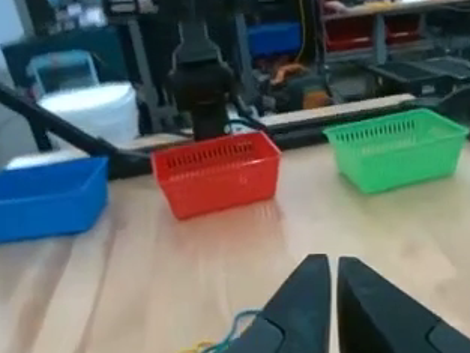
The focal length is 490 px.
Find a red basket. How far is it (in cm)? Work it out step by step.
Position in the image: (216, 173)
Endpoints: (160, 187), (278, 159)
Size in pixels = sqrt((278 - 160)^2 + (187 - 159)^2) = 121 px
Actual size: about 14.0 cm
Distance = focal length * actual size / size in pixels = 490 * 14.0 / 121 = 56.7 cm
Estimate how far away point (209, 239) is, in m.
0.53
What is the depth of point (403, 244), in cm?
48.1
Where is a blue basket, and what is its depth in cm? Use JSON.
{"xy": [39, 202], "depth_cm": 55.1}
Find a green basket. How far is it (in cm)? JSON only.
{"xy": [406, 149], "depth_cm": 56.4}
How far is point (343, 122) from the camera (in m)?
0.79
